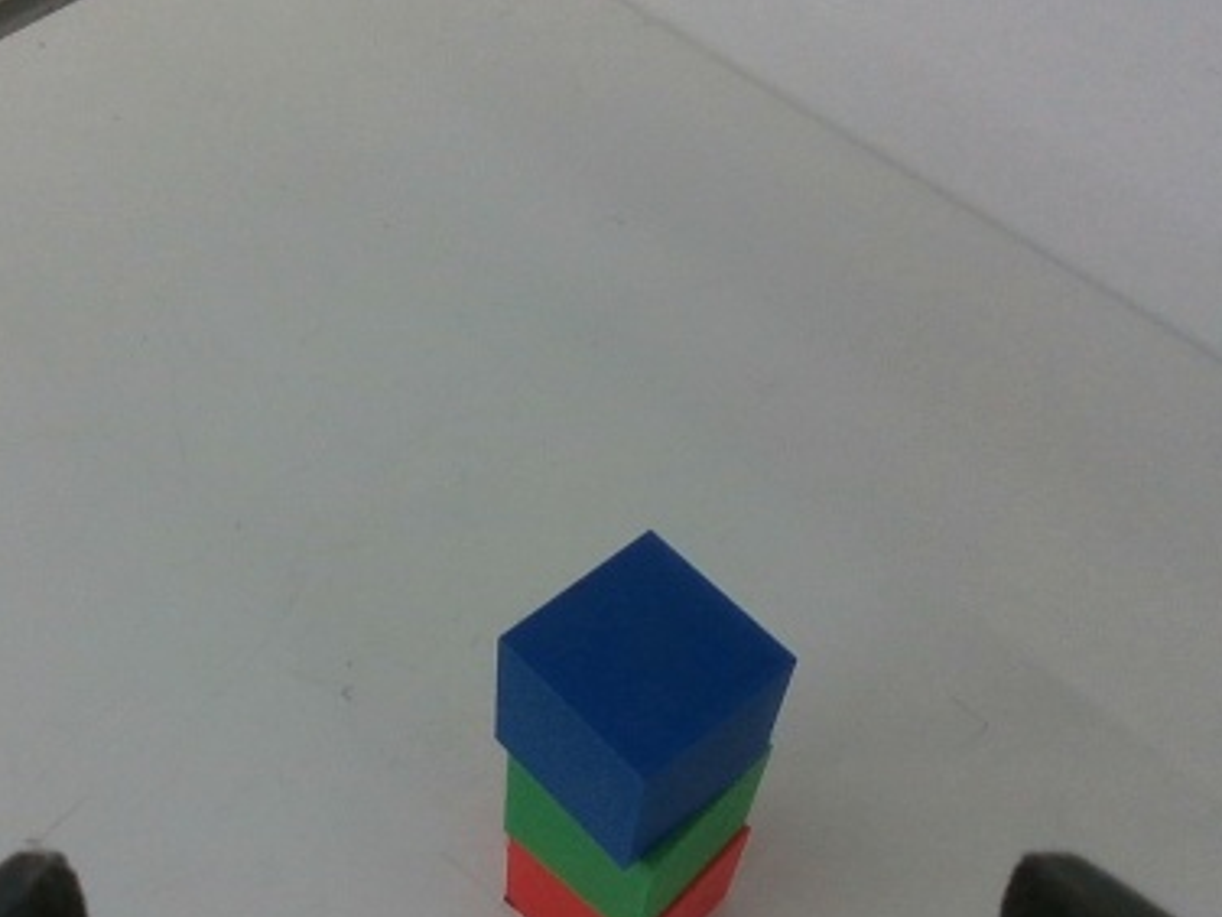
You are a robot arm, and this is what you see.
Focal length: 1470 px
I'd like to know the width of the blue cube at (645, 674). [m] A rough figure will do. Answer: 0.07
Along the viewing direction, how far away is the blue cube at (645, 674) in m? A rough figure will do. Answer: 0.34
